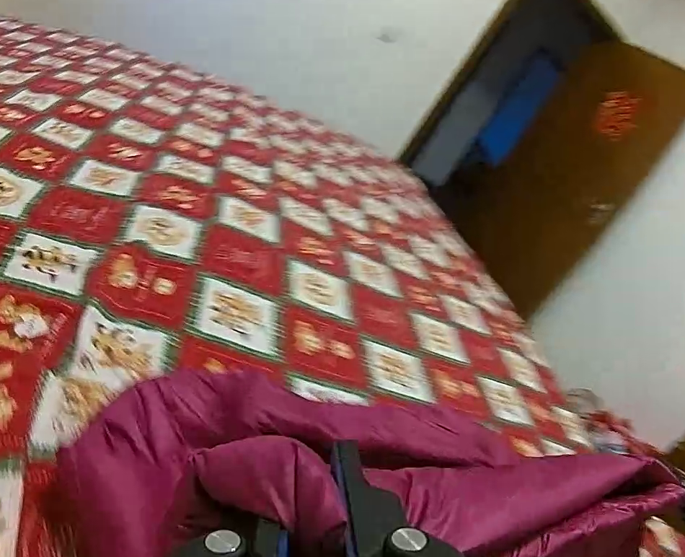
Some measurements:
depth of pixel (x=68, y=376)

That's 24.6 centimetres.

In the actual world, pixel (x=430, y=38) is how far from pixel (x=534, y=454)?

Somewhere around 217.0 centimetres.

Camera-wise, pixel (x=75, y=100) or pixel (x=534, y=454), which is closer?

It looks like pixel (x=534, y=454) is nearer.

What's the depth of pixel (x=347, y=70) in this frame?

The depth is 208.4 centimetres.

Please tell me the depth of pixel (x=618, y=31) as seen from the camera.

Somewhere near 210.6 centimetres.

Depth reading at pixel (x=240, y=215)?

Depth: 53.6 centimetres.

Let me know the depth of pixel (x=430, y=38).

Around 206.1 centimetres.

